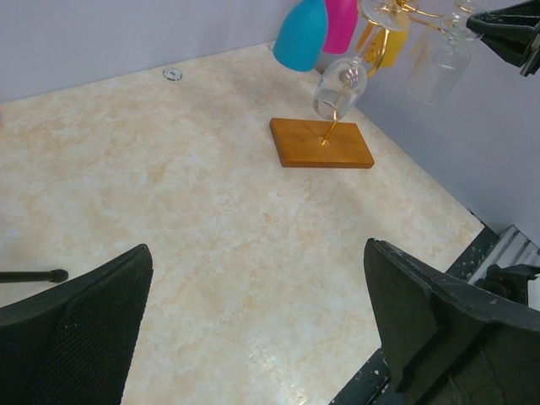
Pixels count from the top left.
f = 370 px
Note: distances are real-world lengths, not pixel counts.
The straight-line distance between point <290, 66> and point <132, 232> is 0.37 m.
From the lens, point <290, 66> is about 0.61 m away.
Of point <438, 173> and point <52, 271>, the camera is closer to point <52, 271>.
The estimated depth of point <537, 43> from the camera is 0.43 m.
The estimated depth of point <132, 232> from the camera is 0.56 m.
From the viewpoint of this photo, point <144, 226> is 0.57 m away.
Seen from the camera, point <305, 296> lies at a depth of 0.58 m.
